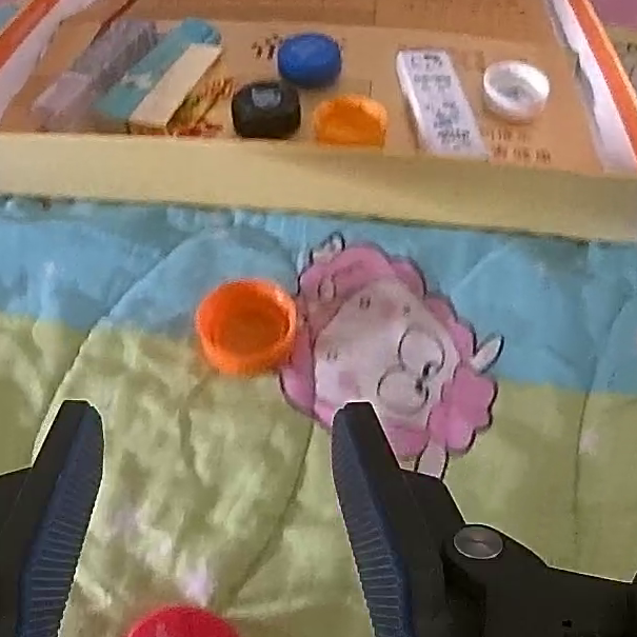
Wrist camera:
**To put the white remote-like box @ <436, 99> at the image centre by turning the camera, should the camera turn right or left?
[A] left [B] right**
B

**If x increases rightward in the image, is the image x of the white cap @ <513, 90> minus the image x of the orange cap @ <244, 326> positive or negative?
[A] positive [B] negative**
A

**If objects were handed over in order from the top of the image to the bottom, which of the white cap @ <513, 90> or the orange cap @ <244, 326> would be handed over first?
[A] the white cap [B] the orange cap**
A

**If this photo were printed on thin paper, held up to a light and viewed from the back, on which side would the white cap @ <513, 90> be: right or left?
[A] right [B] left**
B

